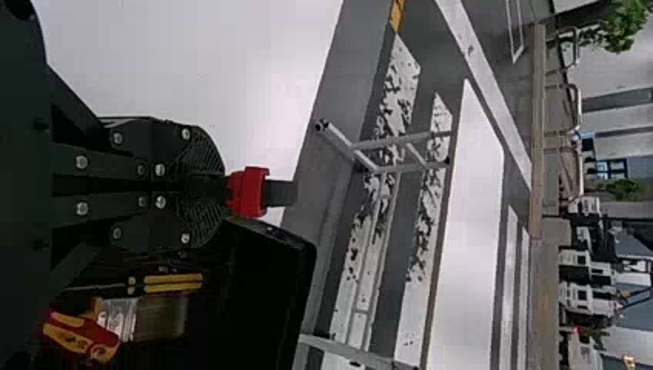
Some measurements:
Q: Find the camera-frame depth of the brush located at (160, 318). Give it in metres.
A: Roughly 0.374 metres.
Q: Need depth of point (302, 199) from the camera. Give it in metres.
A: About 1.624 metres.
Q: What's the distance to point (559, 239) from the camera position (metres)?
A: 5.468 metres or so.
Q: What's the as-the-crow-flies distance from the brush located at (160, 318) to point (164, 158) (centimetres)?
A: It's about 29.2 centimetres.
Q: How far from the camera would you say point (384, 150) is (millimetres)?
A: Point (384, 150) sits about 2221 millimetres away.
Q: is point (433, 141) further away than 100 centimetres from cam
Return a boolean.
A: True
